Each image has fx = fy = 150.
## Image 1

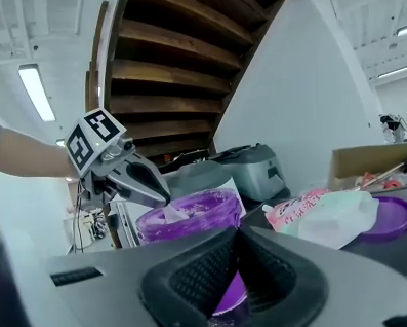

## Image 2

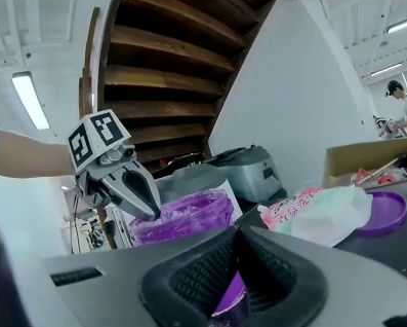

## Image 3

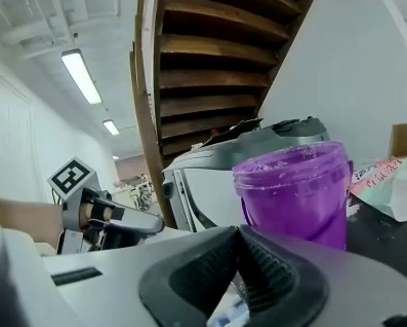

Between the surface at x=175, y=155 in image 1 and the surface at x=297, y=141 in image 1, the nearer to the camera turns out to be the surface at x=297, y=141 in image 1.
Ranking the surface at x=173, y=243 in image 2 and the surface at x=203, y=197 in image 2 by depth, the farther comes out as the surface at x=203, y=197 in image 2.
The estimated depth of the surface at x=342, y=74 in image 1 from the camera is 787 mm.
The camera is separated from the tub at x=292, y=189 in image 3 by 137 mm.
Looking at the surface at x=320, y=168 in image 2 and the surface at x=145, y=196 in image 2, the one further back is the surface at x=320, y=168 in image 2.
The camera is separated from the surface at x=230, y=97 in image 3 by 1637 mm.
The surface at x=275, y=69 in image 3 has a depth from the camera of 1377 mm.
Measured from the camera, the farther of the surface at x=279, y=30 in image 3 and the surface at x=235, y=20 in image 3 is the surface at x=279, y=30 in image 3.
